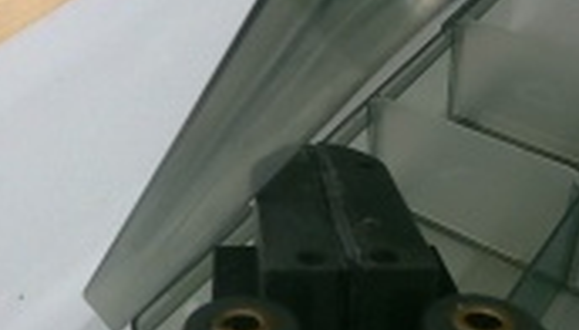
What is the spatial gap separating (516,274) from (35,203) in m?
0.162

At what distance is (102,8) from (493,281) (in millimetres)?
235

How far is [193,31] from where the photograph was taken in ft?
1.082

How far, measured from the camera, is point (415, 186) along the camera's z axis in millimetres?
218

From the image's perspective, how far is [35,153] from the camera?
10.89 inches

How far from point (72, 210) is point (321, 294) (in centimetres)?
19.1

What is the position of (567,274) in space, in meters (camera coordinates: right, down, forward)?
(0.074, 0.029, 0.199)

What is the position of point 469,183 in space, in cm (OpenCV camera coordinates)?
(5.0, 0.5, 20.6)

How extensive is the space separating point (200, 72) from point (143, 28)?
5.0 centimetres

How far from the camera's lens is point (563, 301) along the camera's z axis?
202 millimetres

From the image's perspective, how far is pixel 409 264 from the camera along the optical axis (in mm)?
76

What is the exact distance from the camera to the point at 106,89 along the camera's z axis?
0.302 meters

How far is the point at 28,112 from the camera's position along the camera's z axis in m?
0.296

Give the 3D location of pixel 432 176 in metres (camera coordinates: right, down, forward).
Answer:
(0.041, 0.003, 0.213)

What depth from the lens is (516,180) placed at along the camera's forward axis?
0.195 metres

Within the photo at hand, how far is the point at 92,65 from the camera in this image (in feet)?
1.043
